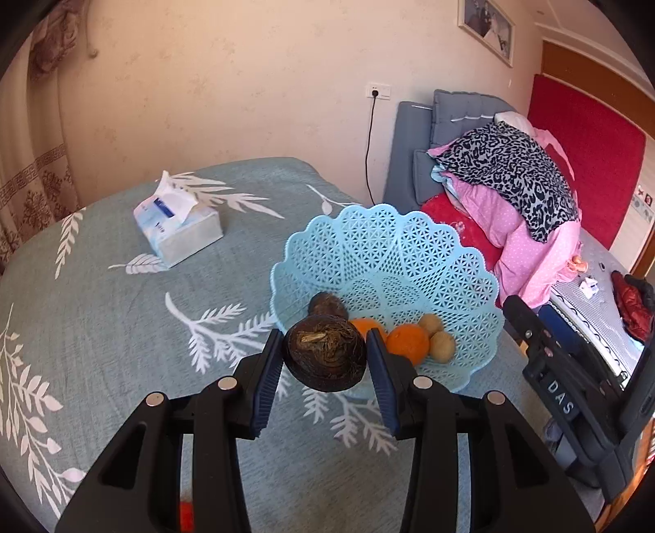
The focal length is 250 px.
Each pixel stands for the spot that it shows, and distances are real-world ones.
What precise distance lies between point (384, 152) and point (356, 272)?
4.511ft

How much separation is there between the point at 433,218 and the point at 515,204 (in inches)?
19.51

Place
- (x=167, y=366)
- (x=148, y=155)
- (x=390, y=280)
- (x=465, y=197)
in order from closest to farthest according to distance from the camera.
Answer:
(x=167, y=366) → (x=390, y=280) → (x=148, y=155) → (x=465, y=197)

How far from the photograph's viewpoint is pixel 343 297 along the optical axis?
266 millimetres

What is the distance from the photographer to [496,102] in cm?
127.3

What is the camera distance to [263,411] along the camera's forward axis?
7.5 cm

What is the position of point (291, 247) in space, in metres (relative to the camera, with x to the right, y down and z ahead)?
(-0.032, -0.023, 0.245)

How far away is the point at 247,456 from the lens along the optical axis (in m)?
0.146

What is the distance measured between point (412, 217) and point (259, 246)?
0.633ft

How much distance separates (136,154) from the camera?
2.428ft

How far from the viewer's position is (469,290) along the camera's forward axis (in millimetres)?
235

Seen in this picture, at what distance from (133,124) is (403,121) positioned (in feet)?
4.561

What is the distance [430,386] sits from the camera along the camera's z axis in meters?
0.074

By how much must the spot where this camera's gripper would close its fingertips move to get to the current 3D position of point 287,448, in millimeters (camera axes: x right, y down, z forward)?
(-28, 100, 24)

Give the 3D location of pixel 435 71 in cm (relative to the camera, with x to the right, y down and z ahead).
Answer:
(72.3, -129.3, 114.2)

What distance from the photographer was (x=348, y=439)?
0.165m

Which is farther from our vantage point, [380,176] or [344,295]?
[380,176]

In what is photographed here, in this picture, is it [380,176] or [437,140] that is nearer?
[437,140]

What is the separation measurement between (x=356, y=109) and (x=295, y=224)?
3.672ft

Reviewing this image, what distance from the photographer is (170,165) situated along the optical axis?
2.815 feet

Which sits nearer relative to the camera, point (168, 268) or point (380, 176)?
point (168, 268)

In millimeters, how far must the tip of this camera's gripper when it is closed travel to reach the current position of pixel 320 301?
94

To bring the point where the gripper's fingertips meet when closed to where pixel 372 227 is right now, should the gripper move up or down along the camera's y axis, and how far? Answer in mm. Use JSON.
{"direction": "up", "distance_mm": 86}

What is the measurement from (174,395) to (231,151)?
1.060 m

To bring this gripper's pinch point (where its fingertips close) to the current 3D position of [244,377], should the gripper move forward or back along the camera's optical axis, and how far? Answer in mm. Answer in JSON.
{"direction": "back", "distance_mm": 47}

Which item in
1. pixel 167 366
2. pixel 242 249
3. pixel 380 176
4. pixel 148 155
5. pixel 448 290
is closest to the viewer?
pixel 167 366

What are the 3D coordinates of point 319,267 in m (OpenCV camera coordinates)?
(-0.005, -0.004, 0.269)
